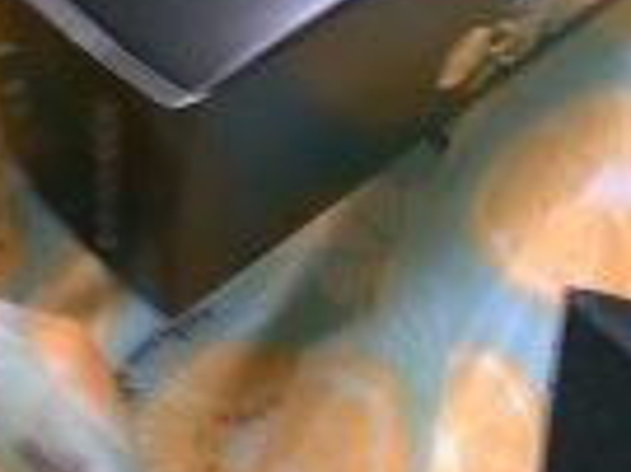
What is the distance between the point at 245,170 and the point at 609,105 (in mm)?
79

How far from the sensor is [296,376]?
0.18 metres

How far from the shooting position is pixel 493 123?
0.630ft

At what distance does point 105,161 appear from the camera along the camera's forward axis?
0.14m

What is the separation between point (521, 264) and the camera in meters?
0.17

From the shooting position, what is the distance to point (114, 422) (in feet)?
0.41

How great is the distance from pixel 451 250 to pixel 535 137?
0.03 m

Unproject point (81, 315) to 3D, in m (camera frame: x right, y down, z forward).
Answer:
(-0.045, 0.015, 0.190)

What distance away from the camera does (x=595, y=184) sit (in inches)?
7.03

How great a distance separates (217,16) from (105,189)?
34 millimetres

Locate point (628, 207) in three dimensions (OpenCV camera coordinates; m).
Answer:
(0.050, -0.004, 0.178)

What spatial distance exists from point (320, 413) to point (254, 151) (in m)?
0.05

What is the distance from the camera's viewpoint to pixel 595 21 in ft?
0.67

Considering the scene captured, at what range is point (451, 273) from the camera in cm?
16.7

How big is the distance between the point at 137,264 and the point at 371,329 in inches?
1.56

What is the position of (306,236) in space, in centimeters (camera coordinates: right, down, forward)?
(-0.3, 0.0, 21.3)

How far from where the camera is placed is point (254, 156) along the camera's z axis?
0.14 m
